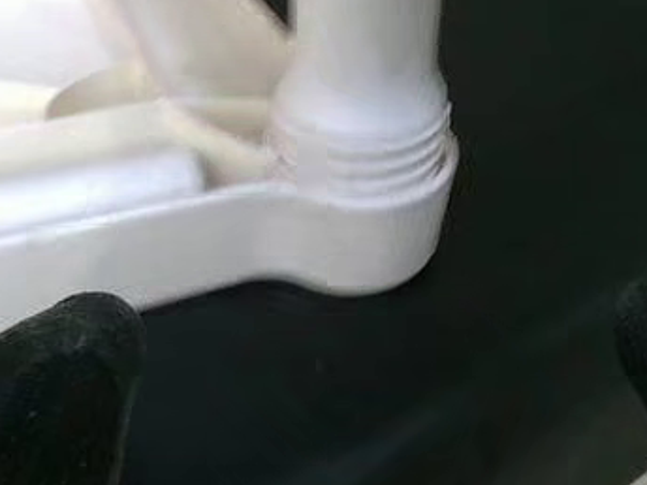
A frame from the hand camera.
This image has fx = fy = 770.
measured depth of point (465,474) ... 0.194 m
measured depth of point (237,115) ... 0.210 m
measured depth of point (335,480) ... 0.176 m
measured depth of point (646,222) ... 0.249 m
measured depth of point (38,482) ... 0.069 m
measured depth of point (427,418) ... 0.189 m
